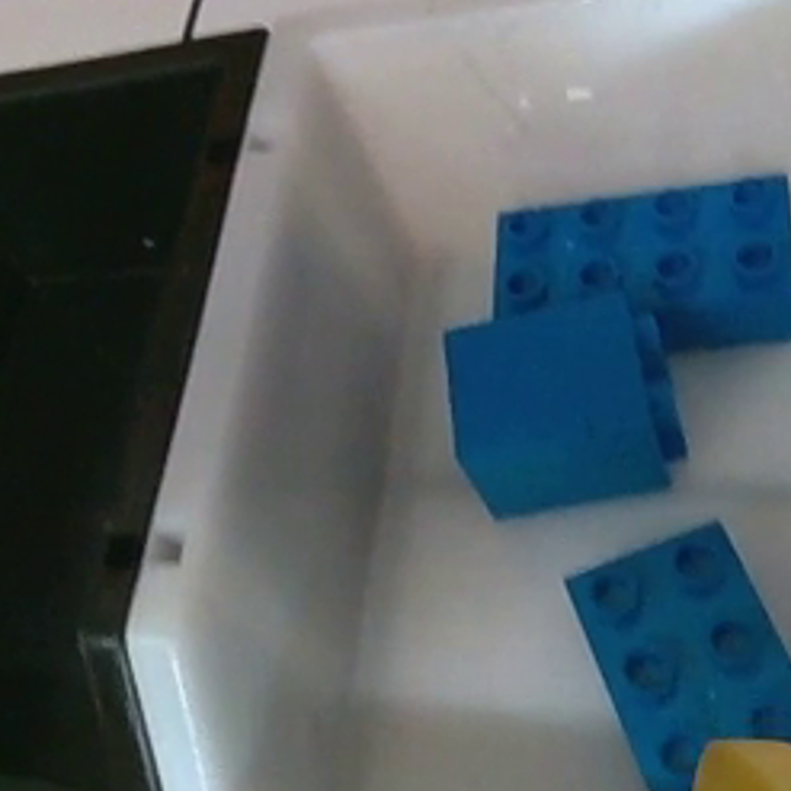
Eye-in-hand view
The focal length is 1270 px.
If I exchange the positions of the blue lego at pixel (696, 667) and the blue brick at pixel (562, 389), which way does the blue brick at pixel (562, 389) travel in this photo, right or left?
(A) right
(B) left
(A)
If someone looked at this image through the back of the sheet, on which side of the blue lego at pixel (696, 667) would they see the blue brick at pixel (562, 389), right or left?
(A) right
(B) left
(A)
